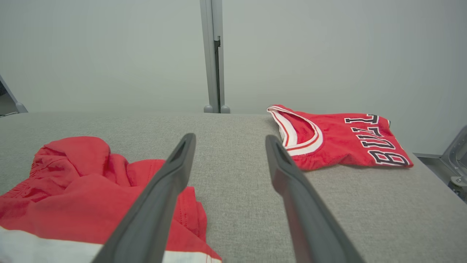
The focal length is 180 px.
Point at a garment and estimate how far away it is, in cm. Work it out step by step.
Pixel: (328, 140)
Opposite edges: (281, 136), (402, 149)
Size in the image = sqrt((402 - 281)**2 + (149 - 136)**2) = 122 px
Real size ~ 21.1 cm
Depth = focal length * real size / size in the image = 180 * 21.1 / 122 = 31.1 cm
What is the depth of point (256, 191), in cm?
24.1
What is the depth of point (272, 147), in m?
0.096
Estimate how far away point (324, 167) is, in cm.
27.7
